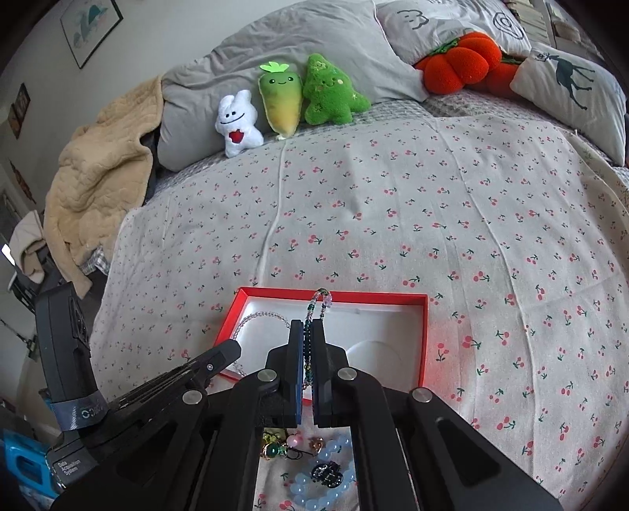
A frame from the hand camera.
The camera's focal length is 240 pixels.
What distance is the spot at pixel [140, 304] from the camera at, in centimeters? Maybe 37.3 centimetres.
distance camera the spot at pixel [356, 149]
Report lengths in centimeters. Somewhere near 36.9 centimetres.
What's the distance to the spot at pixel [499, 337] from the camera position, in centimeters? About 16.4 centimetres from the camera.
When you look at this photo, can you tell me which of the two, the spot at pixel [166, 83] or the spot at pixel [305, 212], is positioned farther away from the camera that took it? Looks like the spot at pixel [166, 83].
